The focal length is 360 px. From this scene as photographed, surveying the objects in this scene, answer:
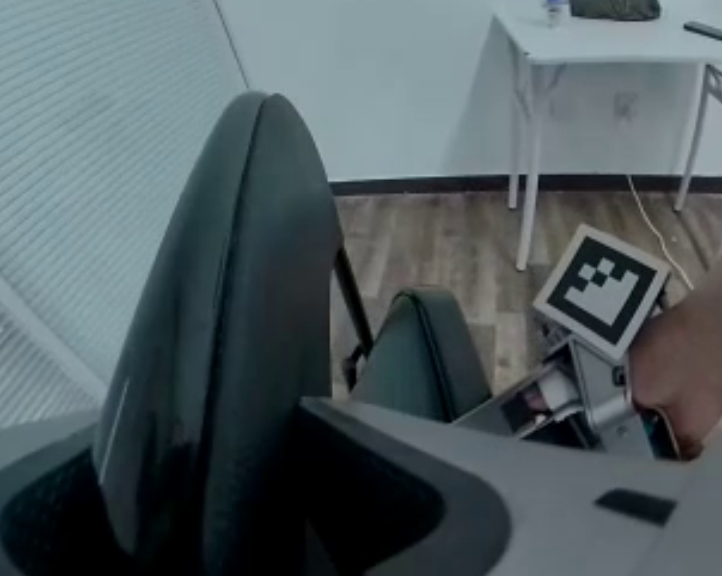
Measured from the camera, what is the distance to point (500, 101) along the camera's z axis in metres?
1.394

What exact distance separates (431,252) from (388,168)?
43.8cm

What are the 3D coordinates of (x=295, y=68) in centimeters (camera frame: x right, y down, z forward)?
(-21.3, -87.3, 127.0)

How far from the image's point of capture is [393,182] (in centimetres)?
170.0

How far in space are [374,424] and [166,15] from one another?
1202 millimetres

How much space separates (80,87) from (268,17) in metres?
0.855

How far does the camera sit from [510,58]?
1263 mm

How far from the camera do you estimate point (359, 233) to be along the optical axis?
1.628 meters

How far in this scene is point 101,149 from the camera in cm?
64.0

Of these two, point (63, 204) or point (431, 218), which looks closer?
point (63, 204)

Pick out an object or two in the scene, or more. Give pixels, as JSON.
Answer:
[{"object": "white worktop", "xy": [584, 25]}]

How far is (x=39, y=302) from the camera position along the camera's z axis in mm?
537

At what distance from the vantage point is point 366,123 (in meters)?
1.468

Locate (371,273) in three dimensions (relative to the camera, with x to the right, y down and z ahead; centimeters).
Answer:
(4.3, -5.5, 146.5)

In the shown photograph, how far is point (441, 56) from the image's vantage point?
1.258 metres

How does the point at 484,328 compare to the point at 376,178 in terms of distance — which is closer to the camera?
the point at 484,328

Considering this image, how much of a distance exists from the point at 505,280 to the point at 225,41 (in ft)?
4.411

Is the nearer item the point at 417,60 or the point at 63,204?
the point at 63,204
